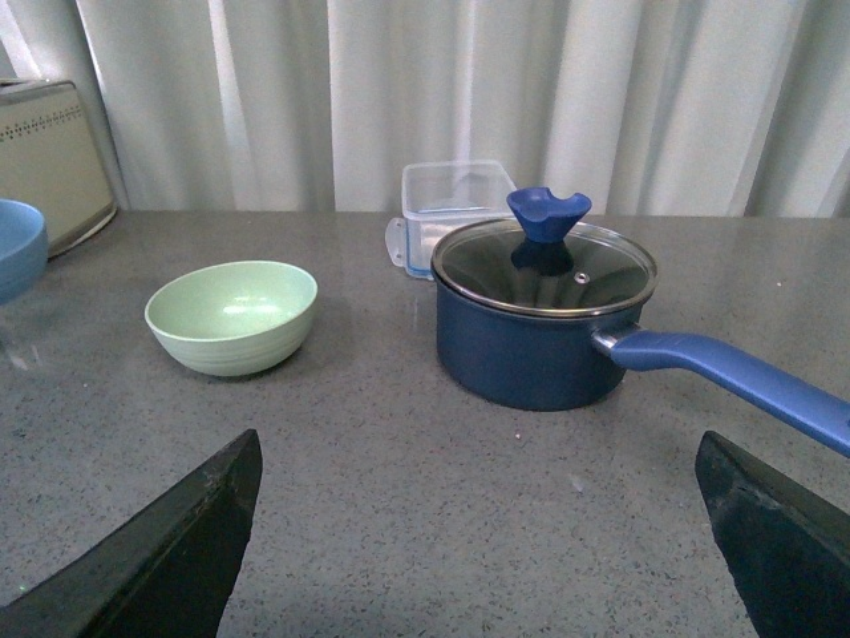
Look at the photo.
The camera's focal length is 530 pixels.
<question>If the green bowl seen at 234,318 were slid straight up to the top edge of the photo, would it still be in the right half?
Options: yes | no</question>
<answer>no</answer>
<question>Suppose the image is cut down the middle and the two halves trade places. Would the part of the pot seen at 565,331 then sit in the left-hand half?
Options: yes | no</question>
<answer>yes</answer>
